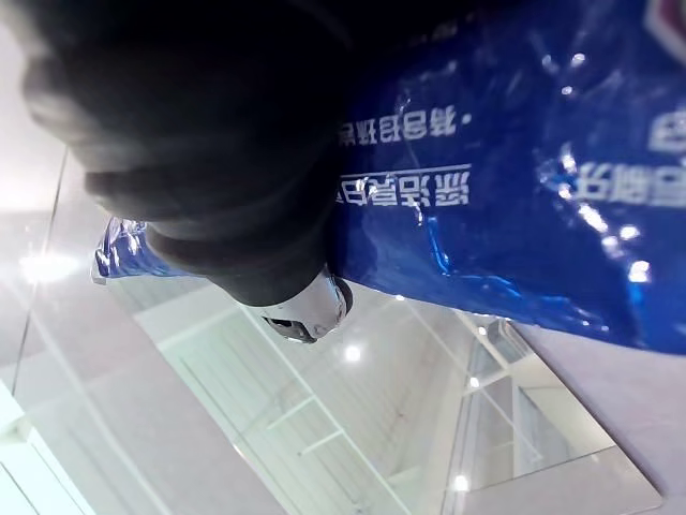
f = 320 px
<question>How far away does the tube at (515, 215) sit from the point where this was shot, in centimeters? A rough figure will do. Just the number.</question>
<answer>5</answer>
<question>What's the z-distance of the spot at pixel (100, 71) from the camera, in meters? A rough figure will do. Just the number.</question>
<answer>0.04</answer>
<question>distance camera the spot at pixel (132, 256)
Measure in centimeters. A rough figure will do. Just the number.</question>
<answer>18</answer>
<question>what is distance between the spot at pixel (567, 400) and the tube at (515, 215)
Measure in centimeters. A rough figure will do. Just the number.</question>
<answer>47</answer>
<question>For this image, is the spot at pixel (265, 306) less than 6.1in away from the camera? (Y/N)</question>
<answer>Y</answer>
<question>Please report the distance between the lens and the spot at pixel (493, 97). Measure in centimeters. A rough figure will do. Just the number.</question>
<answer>5</answer>
